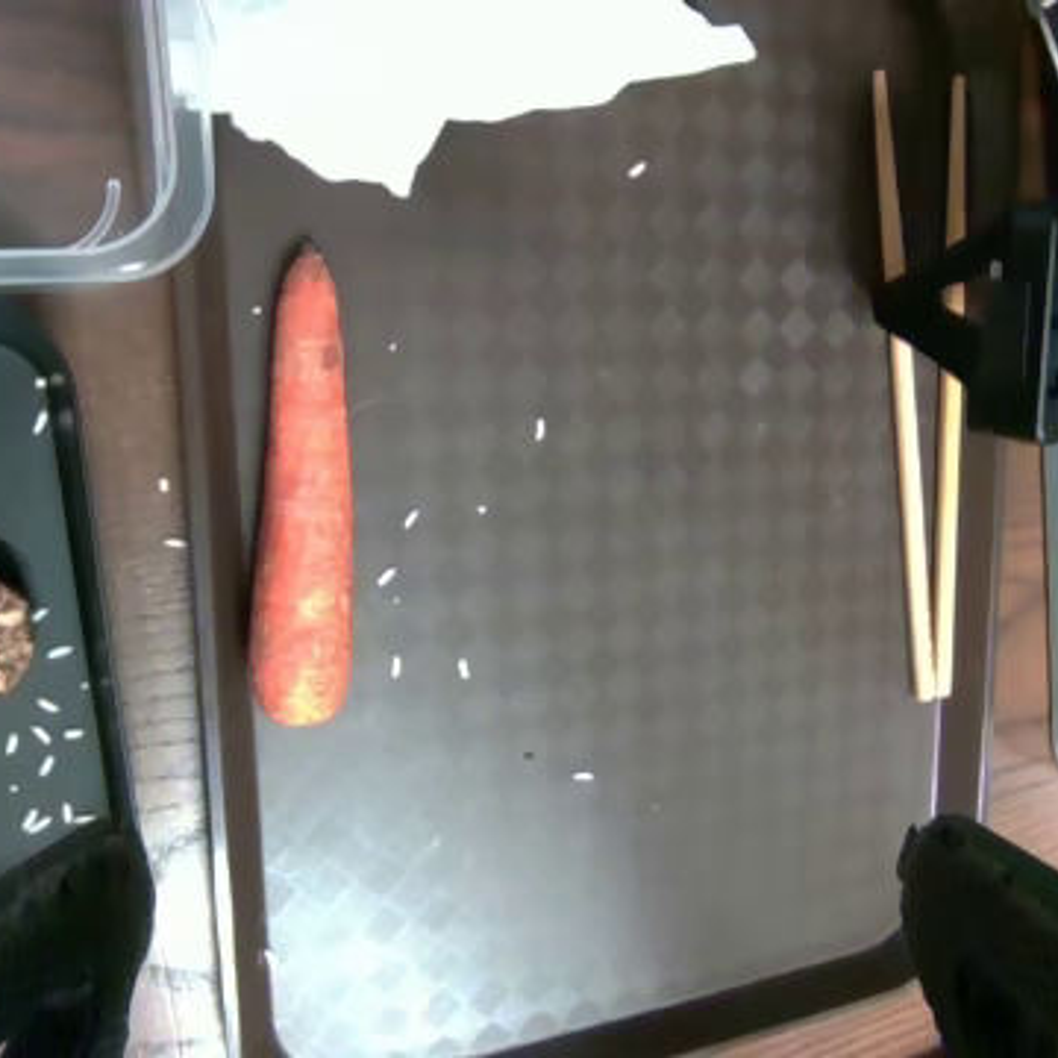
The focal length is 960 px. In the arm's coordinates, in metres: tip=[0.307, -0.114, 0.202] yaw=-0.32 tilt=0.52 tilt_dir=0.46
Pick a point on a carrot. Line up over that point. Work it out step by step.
Carrot: pixel (298, 621)
Spot straight below the gripper: (279, 587)
Error right in the image ≈ 0.005 m
Error up in the image ≈ -0.010 m
Image right, in the arm's axes = (cos(yaw), sin(yaw)) = (cos(-0.32), sin(-0.32)) = (0.949, -0.315)
Image up, in the arm's axes = (-sin(yaw), cos(yaw)) = (0.315, 0.949)
Move = error right × image right + error up × image up = 0.005 × (0.949, -0.315) + (-0.010) × (0.315, 0.949) = (0.002, -0.011) m
New position = tip + move = (0.307, -0.114) + (0.002, -0.011) = (0.309, -0.125) m
Length of the move = √(0.002² + (-0.011)²) = 0.011 m
Lined up before moving (within 0.02 m)? 0.011 < 0.02, so yes
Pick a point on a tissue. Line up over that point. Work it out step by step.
Tissue: pixel (342, 77)
Spot straight below the gripper: (279, 587)
Error right in the image ≈ 0.017 m
Error up in the image ≈ 0.138 m
Image right, in the arm's axes = (cos(yaw), sin(yaw)) = (cos(-0.32), sin(-0.32)) = (0.949, -0.315)
Image up, in the arm's axes = (-sin(yaw), cos(yaw)) = (0.315, 0.949)
Move = error right × image right + error up × image up = 0.017 × (0.949, -0.315) + 0.138 × (0.315, 0.949) = (0.060, 0.126) m
New position = tip + move = (0.307, -0.114) + (0.060, 0.126) = (0.367, 0.012) m
Length of the move = √(0.060² + 0.126²) = 0.140 m
Lined up before moving (within 0.02 m)? 0.140 ≥ 0.02, so no
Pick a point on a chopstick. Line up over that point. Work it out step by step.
Chopstick: pixel (906, 415)
Spot straight below the gripper: (279, 587)
Error right in the image ≈ 0.239 m
Error up in the image ≈ 0.053 m
Image right, in the arm's axes = (cos(yaw), sin(yaw)) = (cos(-0.32), sin(-0.32)) = (0.949, -0.315)
Image up, in the arm's axes = (-sin(yaw), cos(yaw)) = (0.315, 0.949)
Move = error right × image right + error up × image up = 0.239 × (0.949, -0.315) + 0.053 × (0.315, 0.949) = (0.244, -0.025) m
New position = tip + move = (0.307, -0.114) + (0.244, -0.025) = (0.551, -0.139) m
Length of the move = √(0.244² + (-0.025)²) = 0.245 m
Lined up before moving (within 0.02 m)? 0.245 ≥ 0.02, so no
